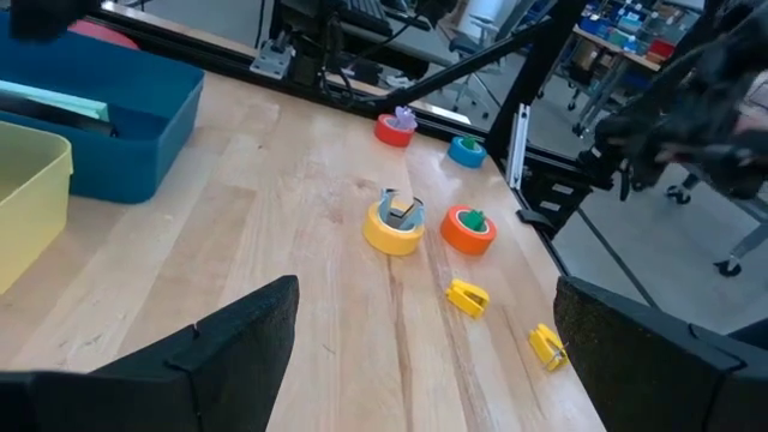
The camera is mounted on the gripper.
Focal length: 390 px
**Which side of the image would the yellow tape roll at (396, 241) move toward on its way to the yellow bin at (36, 154), the left or the right?**
left

**Moving 190 millimetres along the pointing direction, do the gripper's fingertips undershoot the yellow tape roll at (396, 241)?**
yes

**Would the gripper's fingertips be short of the yellow bin at (36, 154) after a 87 millimetres push forward?**
yes

**To get the yellow tape roll at (396, 241) to the yellow bin at (36, 154), which way does it have to go in the frame: down or up?**
up

